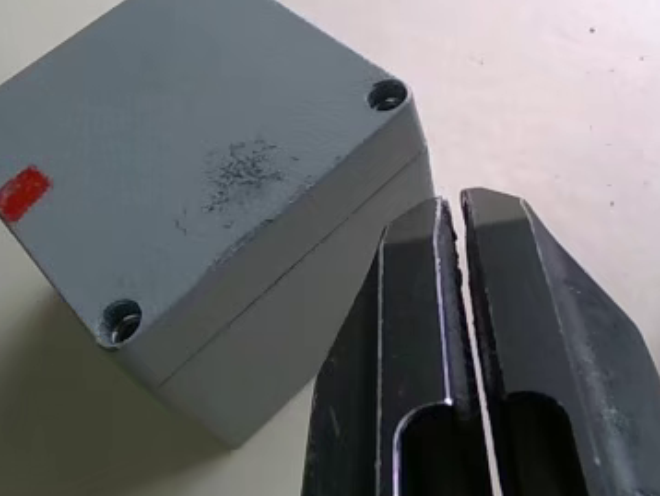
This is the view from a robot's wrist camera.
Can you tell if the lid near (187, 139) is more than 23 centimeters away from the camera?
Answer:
No.
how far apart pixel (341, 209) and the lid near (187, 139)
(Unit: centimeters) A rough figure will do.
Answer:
3 centimeters.
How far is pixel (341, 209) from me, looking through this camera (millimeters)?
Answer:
136 millimeters.
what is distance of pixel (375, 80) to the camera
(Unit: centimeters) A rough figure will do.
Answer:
13 centimeters.
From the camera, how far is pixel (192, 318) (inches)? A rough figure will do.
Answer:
5 inches.
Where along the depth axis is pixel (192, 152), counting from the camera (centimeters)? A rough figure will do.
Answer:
13 centimeters.
